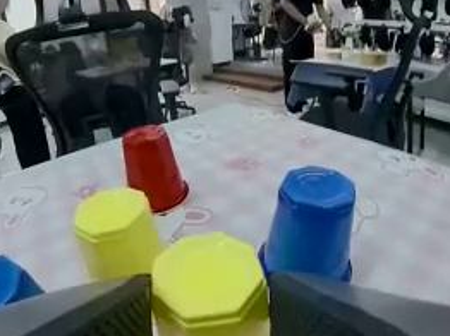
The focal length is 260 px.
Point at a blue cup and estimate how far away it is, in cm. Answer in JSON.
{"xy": [315, 220], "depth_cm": 14.3}
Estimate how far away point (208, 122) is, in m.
0.498
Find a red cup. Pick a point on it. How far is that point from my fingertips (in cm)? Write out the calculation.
Where the fingertips would meet: pixel (227, 269), depth ≈ 11.0 cm
Red cup: pixel (153, 168), depth ≈ 25.5 cm
Ahead = object depth - fingertip depth = 25.5 - 11.0 = 14.5 cm
Right of the fingertips ≈ -6.4 cm
Down from the fingertips ≈ -3.5 cm
Distance = sqrt(ahead^2 + right^2 + down^2) = sqrt(14.5^2 + (-6.4)^2 + (-3.5)^2) = 16.2 cm
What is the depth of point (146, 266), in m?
0.150
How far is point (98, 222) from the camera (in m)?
0.142
